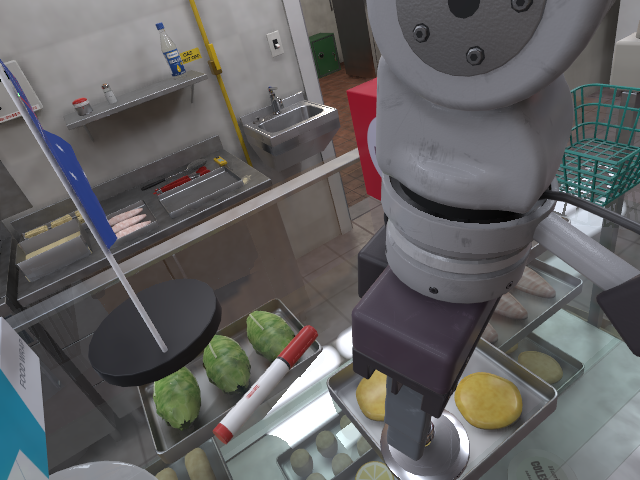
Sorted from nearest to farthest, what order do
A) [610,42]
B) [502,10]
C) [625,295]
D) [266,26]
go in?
[502,10] < [625,295] < [266,26] < [610,42]

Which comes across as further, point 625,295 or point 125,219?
point 125,219

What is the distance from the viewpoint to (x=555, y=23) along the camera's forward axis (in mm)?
105

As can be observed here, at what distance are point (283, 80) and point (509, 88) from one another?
2.439 m

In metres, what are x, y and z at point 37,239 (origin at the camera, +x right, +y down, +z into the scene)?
(-1.145, -0.002, 1.756)

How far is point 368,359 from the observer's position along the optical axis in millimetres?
202

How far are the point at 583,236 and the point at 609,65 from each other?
4799mm

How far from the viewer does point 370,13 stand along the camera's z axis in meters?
0.130

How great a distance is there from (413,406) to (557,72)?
185 millimetres

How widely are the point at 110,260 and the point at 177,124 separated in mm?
1934

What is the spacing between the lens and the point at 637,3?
3284 mm

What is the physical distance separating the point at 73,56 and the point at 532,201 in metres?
2.207

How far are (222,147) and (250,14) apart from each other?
26.69 inches

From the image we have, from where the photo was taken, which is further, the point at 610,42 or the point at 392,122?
the point at 610,42

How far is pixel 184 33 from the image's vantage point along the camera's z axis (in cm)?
205.5

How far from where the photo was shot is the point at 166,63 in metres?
2.065

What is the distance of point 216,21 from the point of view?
82.94 inches

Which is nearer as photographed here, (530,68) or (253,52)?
(530,68)

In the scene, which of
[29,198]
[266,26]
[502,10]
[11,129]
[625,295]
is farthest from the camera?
[266,26]

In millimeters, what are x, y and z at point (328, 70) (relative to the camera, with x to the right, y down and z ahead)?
(132, -2634, 6734)

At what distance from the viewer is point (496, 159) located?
0.141 m

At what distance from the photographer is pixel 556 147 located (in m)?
0.146

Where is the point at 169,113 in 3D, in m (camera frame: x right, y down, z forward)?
(-0.749, -0.630, 2.157)
